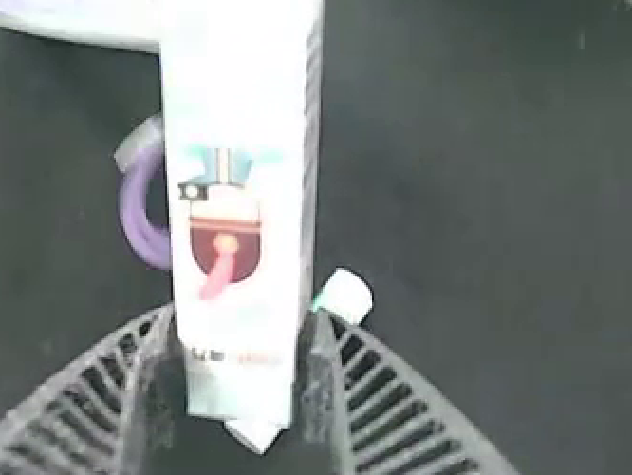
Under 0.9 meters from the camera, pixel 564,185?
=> Yes.
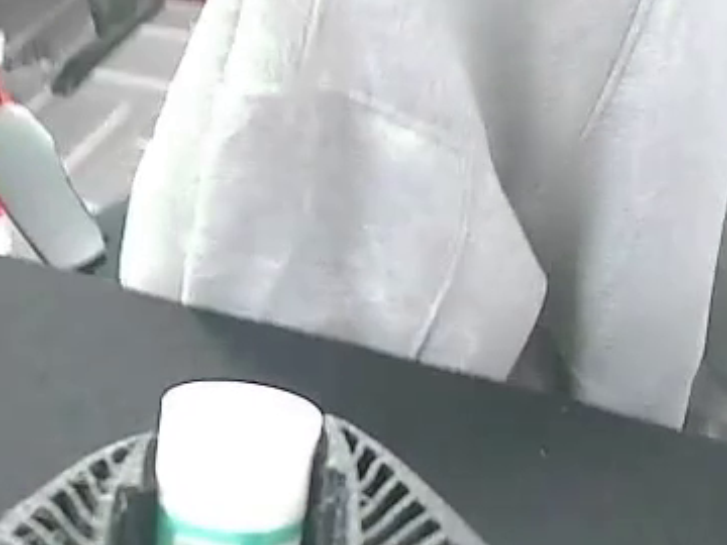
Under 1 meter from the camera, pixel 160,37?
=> No.
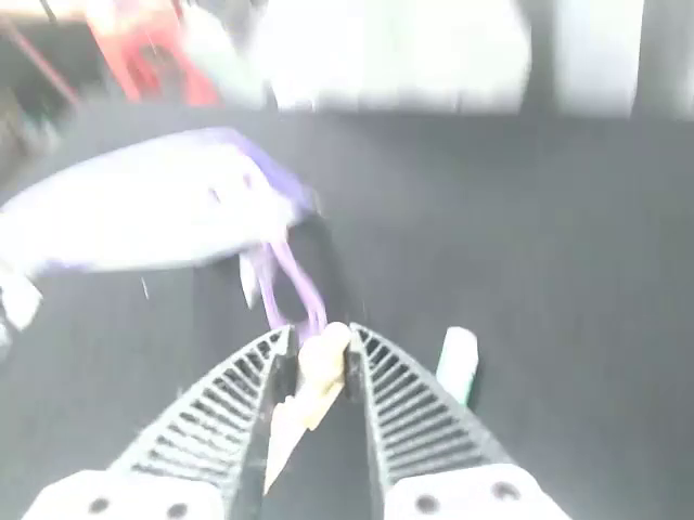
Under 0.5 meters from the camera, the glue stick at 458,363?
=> Yes.
